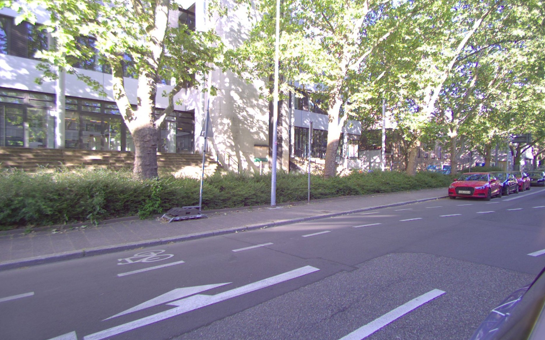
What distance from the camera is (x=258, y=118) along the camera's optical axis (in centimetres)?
2041

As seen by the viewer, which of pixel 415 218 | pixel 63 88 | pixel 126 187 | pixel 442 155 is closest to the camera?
pixel 126 187

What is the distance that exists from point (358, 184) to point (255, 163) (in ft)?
24.7

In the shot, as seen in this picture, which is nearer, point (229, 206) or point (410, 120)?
point (229, 206)

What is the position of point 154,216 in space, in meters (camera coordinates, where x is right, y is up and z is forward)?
(-3.22, -1.22, 7.88)

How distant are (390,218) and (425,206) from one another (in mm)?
4352

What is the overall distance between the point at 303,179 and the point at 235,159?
15.8ft

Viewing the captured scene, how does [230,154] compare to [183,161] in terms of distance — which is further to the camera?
[230,154]

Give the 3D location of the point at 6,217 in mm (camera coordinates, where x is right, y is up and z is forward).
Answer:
(-5608, -968, 6062)

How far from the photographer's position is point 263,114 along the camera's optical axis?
20.7 meters

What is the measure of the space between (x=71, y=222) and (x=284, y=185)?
7.20 m

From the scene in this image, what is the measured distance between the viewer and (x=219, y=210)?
9278 millimetres

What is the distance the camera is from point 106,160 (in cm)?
1409

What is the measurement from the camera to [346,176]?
16.9 metres

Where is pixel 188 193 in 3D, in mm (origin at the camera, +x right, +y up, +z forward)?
(-2570, -688, 8918)

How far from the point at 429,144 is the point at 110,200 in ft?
174

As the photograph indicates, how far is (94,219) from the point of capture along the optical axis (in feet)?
22.9

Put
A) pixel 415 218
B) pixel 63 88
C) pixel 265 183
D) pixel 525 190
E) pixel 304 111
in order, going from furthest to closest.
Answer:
pixel 304 111, pixel 525 190, pixel 63 88, pixel 265 183, pixel 415 218

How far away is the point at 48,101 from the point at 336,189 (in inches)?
670

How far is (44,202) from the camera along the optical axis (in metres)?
6.47

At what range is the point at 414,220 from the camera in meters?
8.62

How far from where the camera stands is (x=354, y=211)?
10693 millimetres

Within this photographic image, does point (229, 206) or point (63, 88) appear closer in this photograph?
point (229, 206)
